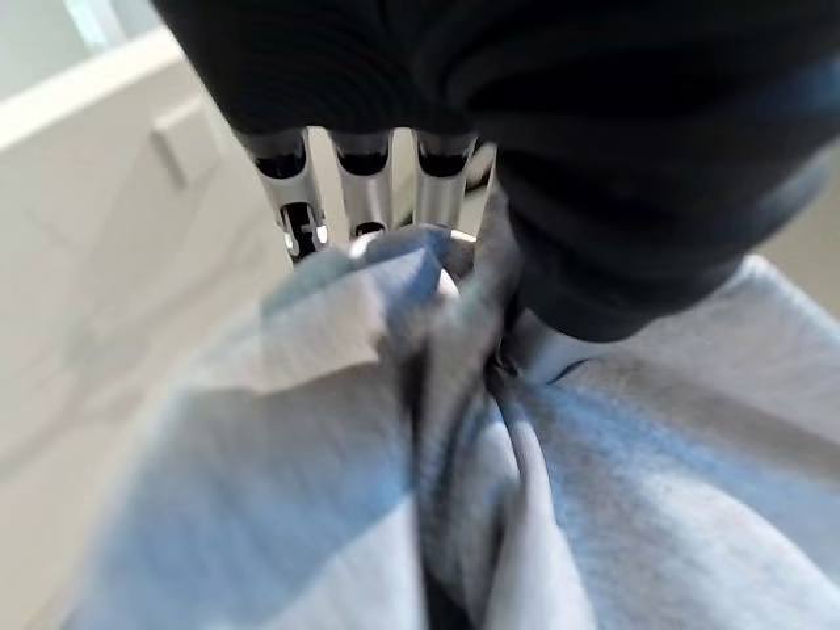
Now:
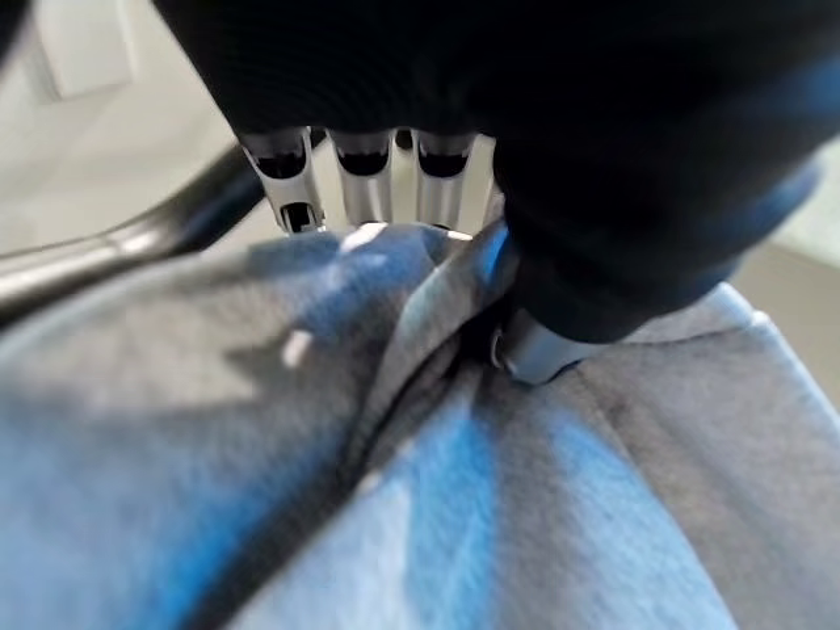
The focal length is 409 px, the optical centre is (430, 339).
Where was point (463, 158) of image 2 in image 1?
on the gripper
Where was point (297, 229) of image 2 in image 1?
on the gripper
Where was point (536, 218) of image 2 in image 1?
on the gripper
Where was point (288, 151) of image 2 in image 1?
on the gripper
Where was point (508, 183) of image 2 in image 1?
on the gripper
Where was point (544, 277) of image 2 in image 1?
on the gripper
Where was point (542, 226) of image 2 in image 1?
on the gripper
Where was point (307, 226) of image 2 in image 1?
on the gripper
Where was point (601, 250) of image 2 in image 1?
on the gripper
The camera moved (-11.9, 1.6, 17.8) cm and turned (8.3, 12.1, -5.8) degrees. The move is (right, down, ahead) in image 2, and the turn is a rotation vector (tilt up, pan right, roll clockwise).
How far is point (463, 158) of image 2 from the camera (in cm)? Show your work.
Same point in image 1: it moves with the camera, so can't triangulate
Depth by eye ≈ 11.4 cm
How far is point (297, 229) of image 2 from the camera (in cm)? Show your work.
Same point in image 1: it moves with the camera, so can't triangulate
Depth by eye ≈ 14.7 cm
